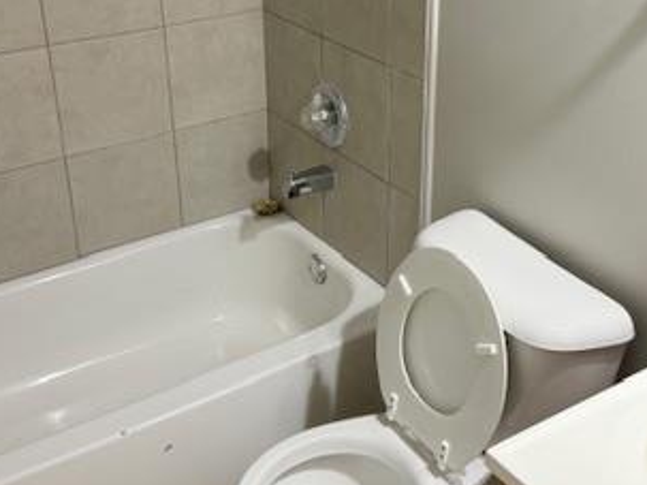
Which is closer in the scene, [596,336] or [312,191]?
[596,336]

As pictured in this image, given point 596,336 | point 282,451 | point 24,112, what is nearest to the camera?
point 596,336

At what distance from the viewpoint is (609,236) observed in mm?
1690

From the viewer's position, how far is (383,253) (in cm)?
237

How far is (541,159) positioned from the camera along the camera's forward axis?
179 cm

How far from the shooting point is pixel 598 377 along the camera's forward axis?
1678 millimetres

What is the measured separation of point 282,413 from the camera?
227 centimetres

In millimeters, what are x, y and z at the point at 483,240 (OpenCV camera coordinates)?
(303, -5, 1838)

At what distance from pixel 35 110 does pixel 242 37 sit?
570 millimetres

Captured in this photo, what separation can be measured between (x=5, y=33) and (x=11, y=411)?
955 millimetres

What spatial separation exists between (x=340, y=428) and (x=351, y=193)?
0.66 metres

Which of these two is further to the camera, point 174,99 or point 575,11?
point 174,99

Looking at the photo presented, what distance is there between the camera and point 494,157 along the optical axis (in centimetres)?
190

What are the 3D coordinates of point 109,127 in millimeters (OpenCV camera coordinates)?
(-543, -296, 2497)

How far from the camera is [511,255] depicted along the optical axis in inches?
70.7

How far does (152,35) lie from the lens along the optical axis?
96.2 inches

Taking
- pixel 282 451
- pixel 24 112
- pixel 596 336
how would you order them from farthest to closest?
pixel 24 112 → pixel 282 451 → pixel 596 336

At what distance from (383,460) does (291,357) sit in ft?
1.27

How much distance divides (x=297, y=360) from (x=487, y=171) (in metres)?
0.63

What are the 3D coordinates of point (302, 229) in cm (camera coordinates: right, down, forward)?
(-6, -4, 270)

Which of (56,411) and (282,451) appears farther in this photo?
(56,411)

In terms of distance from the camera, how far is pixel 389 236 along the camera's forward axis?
2324mm

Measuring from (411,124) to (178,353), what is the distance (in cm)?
101
